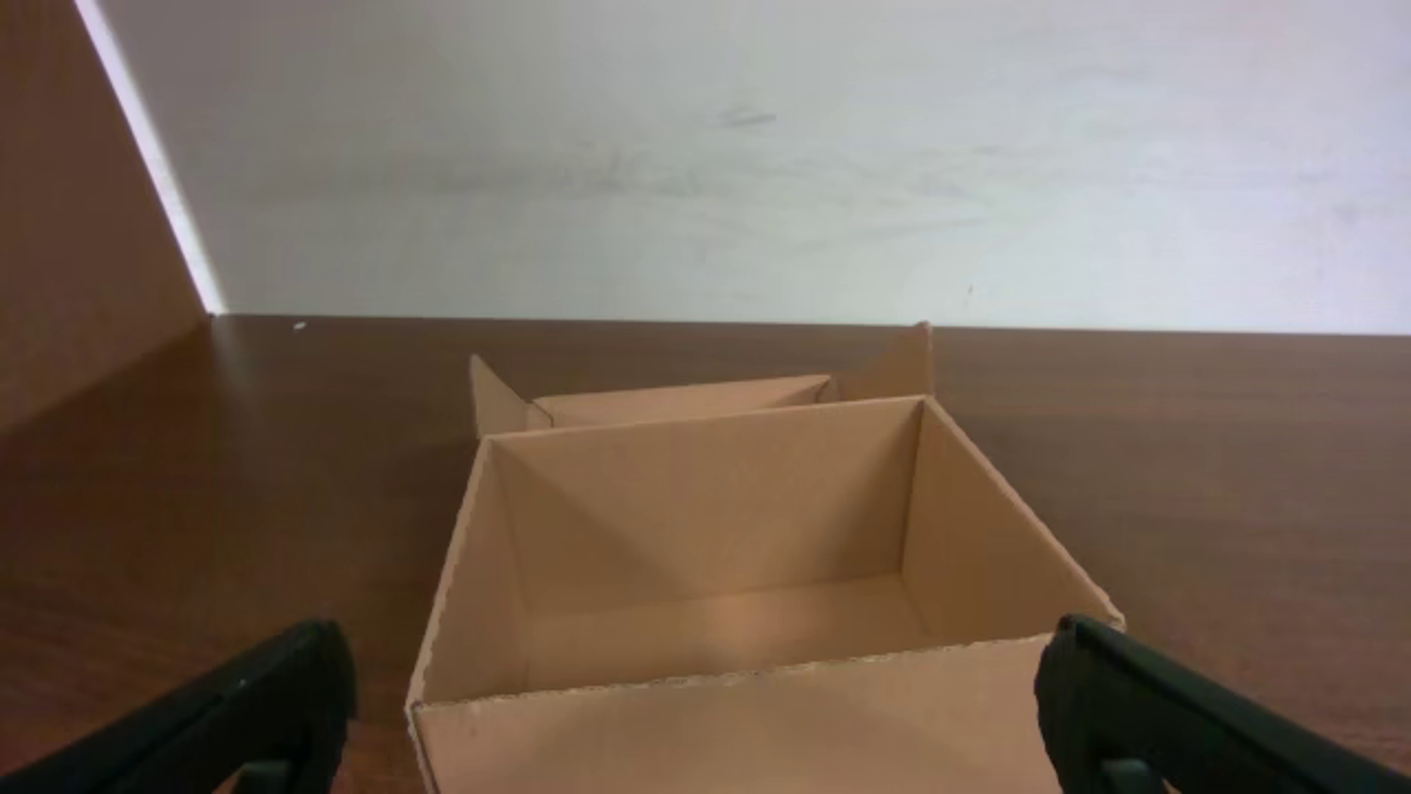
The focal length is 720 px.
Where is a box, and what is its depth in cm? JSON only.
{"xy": [757, 594], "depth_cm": 34.5}
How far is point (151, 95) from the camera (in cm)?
62.7
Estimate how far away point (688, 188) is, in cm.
59.9
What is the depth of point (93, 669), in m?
0.319
